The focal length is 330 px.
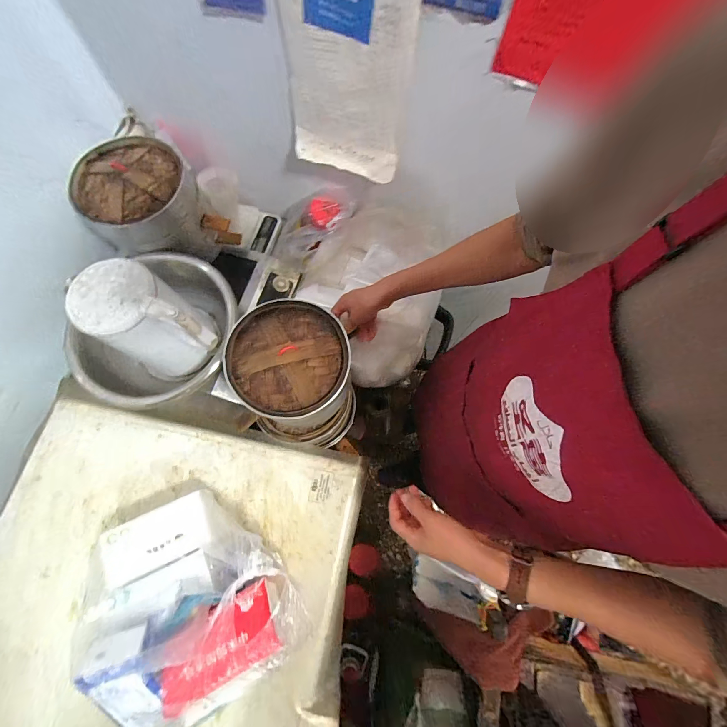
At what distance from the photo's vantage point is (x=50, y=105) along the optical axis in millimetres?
641

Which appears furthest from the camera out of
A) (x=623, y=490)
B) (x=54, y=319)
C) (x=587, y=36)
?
(x=54, y=319)

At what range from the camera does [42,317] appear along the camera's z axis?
2.365 feet

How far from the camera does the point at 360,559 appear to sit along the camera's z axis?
4.125 feet

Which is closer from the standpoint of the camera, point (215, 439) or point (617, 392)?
point (617, 392)

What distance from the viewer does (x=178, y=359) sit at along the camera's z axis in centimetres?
63.3

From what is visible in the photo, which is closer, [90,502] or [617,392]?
[617,392]

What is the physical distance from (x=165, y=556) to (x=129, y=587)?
2.92 inches

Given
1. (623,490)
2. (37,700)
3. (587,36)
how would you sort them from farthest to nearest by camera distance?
(37,700) → (587,36) → (623,490)

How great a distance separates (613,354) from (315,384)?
417mm

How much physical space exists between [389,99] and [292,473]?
2.223 feet

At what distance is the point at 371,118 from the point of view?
0.575 m

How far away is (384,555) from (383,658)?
1.001 feet

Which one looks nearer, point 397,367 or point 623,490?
point 623,490

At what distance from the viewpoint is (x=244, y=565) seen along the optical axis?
1.669ft

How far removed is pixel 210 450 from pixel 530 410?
58.6cm

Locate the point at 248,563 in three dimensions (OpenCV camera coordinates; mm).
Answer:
(-178, 310, 511)

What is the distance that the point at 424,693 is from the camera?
770mm

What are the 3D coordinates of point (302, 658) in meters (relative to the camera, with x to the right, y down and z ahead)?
(-0.105, 0.506, 0.565)

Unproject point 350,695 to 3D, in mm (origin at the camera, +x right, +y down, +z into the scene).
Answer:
(-38, 951, 942)

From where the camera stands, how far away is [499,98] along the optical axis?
0.549m

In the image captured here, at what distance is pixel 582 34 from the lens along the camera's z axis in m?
0.414
